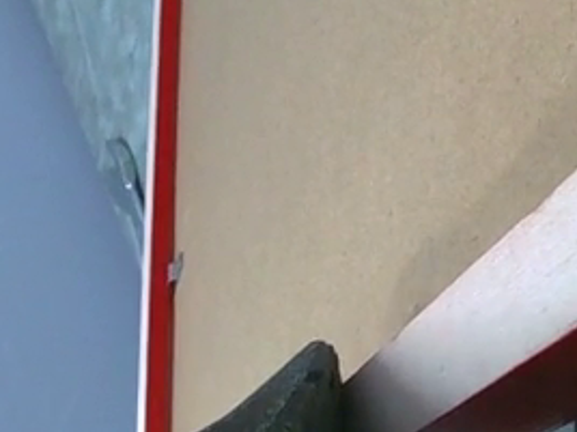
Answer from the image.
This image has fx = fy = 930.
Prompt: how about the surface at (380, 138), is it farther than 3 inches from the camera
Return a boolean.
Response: true

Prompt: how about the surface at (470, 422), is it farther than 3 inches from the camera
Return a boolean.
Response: true

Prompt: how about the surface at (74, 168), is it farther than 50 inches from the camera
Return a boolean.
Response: false

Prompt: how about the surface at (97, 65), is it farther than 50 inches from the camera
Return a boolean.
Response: false

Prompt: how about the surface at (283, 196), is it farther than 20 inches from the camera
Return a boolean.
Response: false

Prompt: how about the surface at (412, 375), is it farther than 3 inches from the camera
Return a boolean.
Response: true

